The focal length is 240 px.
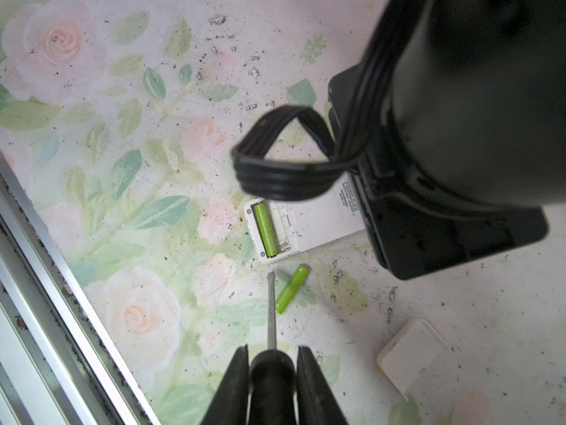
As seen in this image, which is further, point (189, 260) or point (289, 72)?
point (289, 72)

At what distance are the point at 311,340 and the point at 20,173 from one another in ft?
0.997

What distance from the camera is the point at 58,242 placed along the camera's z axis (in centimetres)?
20.4

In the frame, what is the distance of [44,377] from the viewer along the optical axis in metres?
0.183

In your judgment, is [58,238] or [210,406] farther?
[58,238]

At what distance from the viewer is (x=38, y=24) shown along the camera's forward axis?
0.243 m

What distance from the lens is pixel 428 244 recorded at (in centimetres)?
11.6

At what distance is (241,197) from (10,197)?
0.703 feet

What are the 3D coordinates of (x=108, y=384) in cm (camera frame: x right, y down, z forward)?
(-15.0, 13.8, 19.1)

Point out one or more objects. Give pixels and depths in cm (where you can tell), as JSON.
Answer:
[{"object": "screwdriver", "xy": [272, 312]}, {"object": "white battery cover", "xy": [414, 355], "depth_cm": 20.6}, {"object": "metal rail", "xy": [12, 227], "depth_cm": 20.7}]

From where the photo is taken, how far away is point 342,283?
21.7cm

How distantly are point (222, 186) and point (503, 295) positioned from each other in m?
0.280

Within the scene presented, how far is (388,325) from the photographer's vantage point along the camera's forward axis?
212 millimetres

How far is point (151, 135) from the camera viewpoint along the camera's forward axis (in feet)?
0.753

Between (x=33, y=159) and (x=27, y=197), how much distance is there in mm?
34

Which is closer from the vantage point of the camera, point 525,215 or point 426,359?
point 525,215

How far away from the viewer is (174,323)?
0.198m

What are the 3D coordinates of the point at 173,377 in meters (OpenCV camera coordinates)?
(-0.092, 0.130, 0.190)
